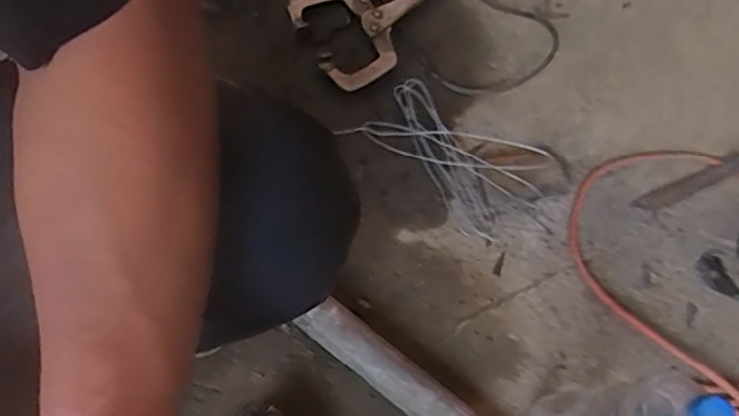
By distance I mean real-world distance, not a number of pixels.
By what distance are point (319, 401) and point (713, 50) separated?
73.6 cm

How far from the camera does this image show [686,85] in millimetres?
885

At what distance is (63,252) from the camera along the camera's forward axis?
0.241 metres

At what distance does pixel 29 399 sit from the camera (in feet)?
2.100

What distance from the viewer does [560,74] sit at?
0.857 m

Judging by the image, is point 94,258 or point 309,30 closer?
point 94,258

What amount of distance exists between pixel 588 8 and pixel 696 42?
162 mm

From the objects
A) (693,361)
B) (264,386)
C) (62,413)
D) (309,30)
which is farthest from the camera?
(309,30)

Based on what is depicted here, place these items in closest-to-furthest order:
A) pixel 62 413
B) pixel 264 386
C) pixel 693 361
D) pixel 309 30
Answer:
1. pixel 62 413
2. pixel 264 386
3. pixel 693 361
4. pixel 309 30

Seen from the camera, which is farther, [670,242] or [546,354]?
[670,242]

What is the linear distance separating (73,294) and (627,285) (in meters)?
0.697

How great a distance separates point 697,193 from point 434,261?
0.369 metres

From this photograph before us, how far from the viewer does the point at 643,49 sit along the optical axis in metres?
0.894

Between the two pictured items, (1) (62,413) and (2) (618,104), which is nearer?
(1) (62,413)

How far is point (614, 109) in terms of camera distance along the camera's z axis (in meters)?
0.851

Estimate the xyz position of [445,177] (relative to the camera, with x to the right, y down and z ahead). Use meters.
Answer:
(0.093, -0.036, 0.791)

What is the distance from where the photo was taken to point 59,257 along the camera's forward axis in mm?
241

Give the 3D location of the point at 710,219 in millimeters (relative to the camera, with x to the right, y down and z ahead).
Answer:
(437, 17, 832)

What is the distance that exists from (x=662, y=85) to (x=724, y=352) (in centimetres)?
35.2

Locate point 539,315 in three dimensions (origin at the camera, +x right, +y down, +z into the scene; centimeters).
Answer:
(20.2, 13.0, 75.5)

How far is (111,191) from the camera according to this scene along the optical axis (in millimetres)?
241

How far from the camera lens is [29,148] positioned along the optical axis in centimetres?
25.7

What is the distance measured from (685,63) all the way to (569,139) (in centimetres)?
21.6
